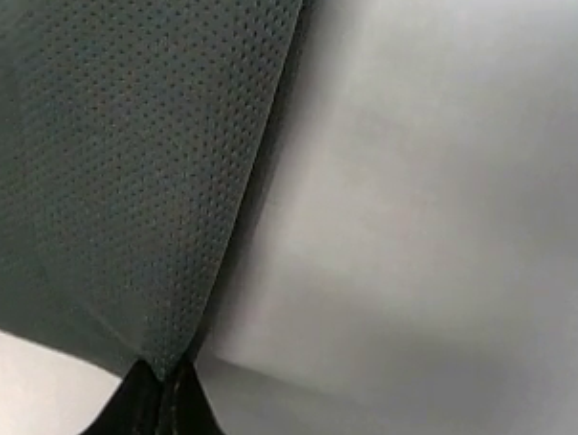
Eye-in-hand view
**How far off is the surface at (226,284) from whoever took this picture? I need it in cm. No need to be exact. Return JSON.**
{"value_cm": 14}

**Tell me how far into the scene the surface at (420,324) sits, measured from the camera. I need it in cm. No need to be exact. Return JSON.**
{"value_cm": 13}

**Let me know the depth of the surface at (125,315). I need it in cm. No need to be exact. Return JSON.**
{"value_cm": 14}

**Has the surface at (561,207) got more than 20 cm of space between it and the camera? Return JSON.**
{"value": false}

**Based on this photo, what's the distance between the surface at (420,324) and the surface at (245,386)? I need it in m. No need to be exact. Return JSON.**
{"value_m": 0.04}

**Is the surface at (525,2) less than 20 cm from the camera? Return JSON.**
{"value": true}

